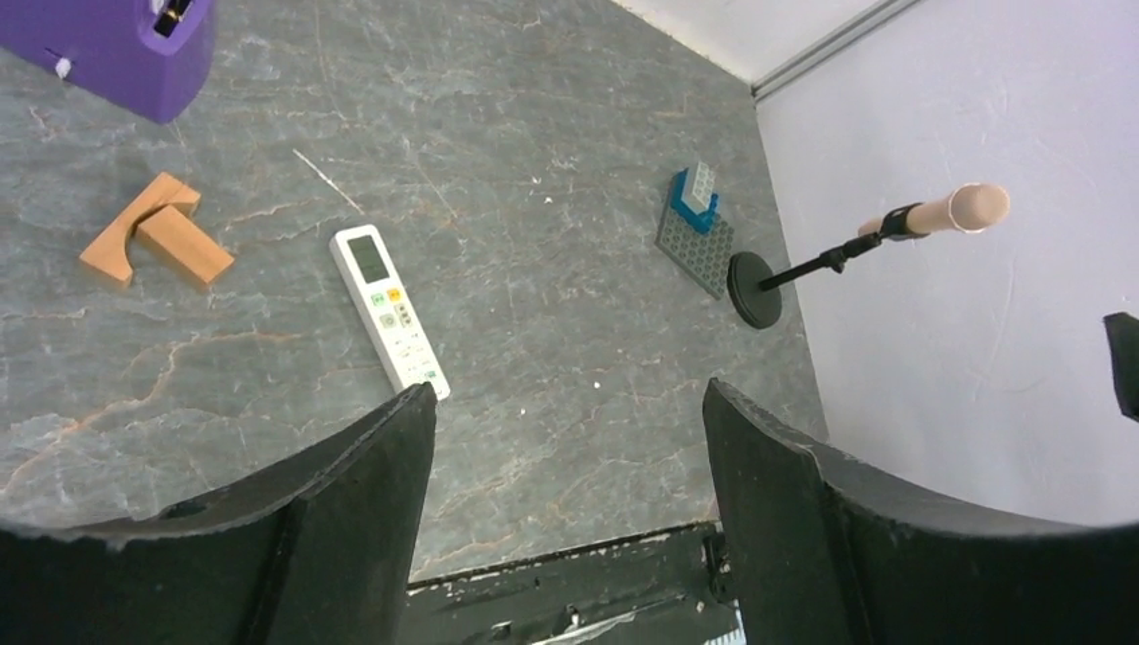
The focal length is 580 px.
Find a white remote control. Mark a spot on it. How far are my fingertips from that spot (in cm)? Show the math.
Where the fingertips would meet: pixel (569, 399), depth ≈ 14.9 cm
White remote control: pixel (357, 247), depth ≈ 44.6 cm
Ahead = object depth − fingertip depth = 44.6 − 14.9 = 29.7 cm
Right of the fingertips ≈ -16.8 cm
Down from the fingertips ≈ -7.7 cm
Total distance = √(ahead² + right² + down²) = √(29.7² + (-16.8)² + (-7.7)²) = 35.0 cm
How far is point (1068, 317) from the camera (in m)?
0.719
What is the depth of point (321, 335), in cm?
42.8
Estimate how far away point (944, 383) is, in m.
0.815
